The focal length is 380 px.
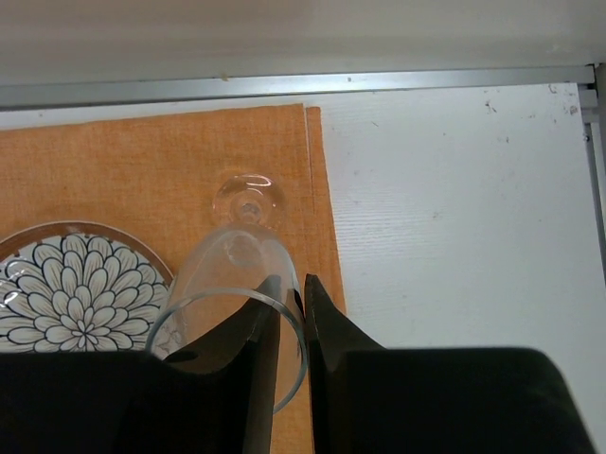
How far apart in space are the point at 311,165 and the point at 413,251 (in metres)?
0.141

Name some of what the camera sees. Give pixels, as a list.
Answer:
- clear wine glass [238, 270]

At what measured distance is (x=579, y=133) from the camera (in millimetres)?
421

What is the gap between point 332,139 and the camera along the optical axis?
390 millimetres

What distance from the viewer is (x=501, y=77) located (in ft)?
1.358

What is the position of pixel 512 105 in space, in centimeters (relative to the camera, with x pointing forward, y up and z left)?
(41.4, 13.9, -23.2)

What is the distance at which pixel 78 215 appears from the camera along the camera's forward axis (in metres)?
0.351

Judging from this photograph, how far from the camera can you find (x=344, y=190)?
38.8 cm

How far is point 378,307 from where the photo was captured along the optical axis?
15.17 inches

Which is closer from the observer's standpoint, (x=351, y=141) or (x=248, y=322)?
(x=248, y=322)

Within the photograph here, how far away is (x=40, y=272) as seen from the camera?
33.8 centimetres

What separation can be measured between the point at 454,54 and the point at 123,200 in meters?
0.356

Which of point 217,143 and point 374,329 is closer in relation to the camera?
point 217,143

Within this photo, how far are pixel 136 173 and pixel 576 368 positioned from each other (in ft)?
1.657

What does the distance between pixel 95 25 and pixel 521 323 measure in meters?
0.488

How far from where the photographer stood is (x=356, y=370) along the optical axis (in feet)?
0.105

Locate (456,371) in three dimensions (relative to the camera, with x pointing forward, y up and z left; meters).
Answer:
(0.032, -0.012, -0.013)
